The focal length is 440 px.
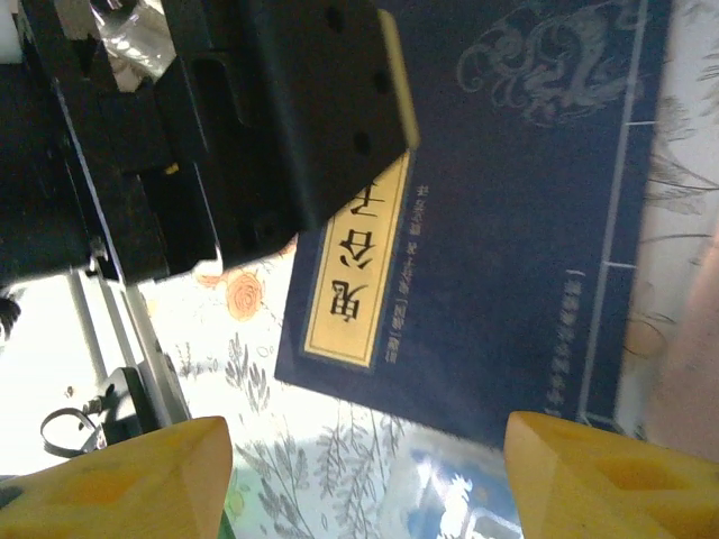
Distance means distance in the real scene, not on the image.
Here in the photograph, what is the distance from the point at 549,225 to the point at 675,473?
0.339 feet

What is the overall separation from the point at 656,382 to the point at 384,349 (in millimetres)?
91

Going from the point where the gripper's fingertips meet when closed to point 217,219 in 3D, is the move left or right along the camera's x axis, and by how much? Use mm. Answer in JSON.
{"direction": "left", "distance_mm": 30}

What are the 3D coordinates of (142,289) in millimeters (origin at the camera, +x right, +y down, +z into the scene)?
(-152, 14, 300)

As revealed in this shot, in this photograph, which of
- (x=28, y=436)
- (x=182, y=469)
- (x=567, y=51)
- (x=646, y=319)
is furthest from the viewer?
(x=28, y=436)

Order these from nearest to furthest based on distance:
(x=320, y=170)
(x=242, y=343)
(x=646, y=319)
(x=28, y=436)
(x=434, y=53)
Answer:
(x=320, y=170) → (x=646, y=319) → (x=434, y=53) → (x=242, y=343) → (x=28, y=436)

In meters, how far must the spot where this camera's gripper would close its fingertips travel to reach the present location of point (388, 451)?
0.092

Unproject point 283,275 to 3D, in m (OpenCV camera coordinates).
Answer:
(-0.041, 0.003, 0.230)

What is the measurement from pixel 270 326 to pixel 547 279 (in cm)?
13.7

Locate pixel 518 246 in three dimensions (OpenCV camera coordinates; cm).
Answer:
(5.6, -0.8, 15.9)

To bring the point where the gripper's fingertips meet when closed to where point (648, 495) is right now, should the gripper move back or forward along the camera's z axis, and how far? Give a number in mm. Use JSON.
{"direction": "back", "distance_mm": 34}

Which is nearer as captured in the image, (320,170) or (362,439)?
(320,170)

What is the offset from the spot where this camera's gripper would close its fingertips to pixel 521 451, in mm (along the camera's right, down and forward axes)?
(30, 0, -8)

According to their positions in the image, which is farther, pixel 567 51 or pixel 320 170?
pixel 567 51

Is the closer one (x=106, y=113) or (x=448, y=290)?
(x=106, y=113)

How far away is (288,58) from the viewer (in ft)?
0.292

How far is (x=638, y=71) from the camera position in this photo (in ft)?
0.492

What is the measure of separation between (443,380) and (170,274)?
105 millimetres

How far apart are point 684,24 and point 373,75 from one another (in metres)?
0.125

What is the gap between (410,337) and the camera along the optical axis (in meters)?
0.170

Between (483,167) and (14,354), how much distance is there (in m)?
0.436

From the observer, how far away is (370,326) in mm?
178

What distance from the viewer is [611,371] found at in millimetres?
141

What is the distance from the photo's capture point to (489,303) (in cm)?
16.0

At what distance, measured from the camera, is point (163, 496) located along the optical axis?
0.213 feet

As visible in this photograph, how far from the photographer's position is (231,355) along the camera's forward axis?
0.784 ft

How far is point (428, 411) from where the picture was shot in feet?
0.532
